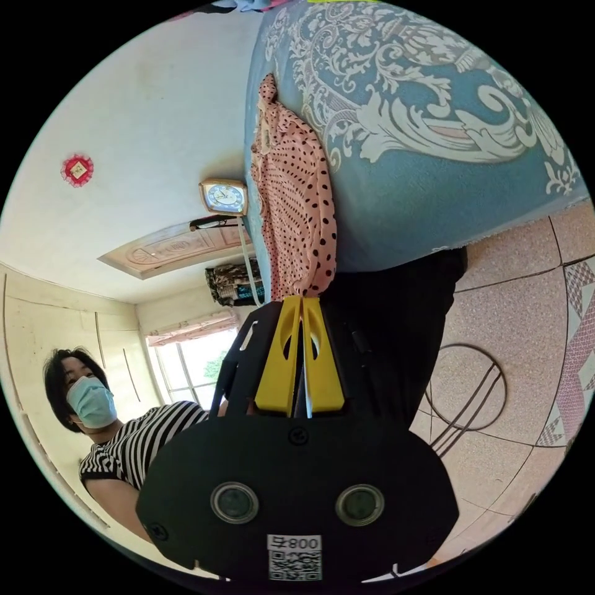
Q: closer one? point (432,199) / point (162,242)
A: point (432,199)
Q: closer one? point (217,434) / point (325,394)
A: point (217,434)
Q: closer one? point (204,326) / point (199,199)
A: point (199,199)
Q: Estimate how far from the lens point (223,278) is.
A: 2044 millimetres
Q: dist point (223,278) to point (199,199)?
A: 1219 millimetres
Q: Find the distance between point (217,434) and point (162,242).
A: 1828 millimetres
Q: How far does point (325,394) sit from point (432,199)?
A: 119 millimetres
